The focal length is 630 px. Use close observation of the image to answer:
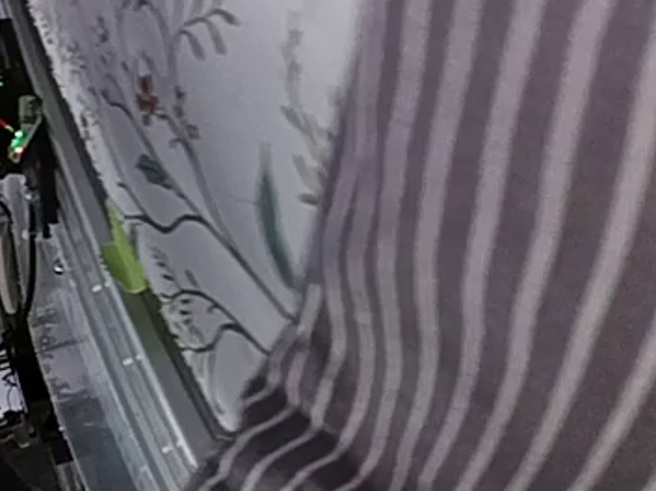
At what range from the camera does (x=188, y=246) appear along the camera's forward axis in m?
0.169

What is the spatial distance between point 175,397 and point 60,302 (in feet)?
0.673

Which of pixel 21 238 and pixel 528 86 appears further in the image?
pixel 21 238

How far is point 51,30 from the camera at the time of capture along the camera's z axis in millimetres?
291

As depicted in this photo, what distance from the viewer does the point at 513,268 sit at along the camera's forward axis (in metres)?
0.070

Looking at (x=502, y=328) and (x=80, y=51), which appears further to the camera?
(x=80, y=51)

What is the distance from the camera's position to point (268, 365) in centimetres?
13.4

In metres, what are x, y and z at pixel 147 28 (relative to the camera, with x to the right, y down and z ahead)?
(-0.050, -0.061, 0.165)

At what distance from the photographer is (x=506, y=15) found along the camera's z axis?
6.4cm

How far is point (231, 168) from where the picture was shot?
13.6 cm

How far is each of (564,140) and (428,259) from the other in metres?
0.027

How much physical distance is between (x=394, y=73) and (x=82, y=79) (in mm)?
202

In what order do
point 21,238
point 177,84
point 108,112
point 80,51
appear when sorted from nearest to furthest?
point 177,84 → point 108,112 → point 80,51 → point 21,238

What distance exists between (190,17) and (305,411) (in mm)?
92

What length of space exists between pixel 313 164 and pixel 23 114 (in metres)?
0.278

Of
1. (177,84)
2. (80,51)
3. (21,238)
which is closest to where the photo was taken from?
(177,84)

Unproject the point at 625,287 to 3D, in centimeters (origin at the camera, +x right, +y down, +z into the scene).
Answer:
(2.9, 0.4, 5.8)

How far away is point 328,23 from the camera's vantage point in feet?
0.314

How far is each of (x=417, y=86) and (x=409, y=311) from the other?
0.102 feet

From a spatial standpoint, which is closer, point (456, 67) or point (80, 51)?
point (456, 67)

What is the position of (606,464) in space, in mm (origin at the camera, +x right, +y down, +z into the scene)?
(31, 24, 62)

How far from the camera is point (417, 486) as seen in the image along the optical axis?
0.305 ft

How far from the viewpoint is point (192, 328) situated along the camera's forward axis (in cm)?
18.2
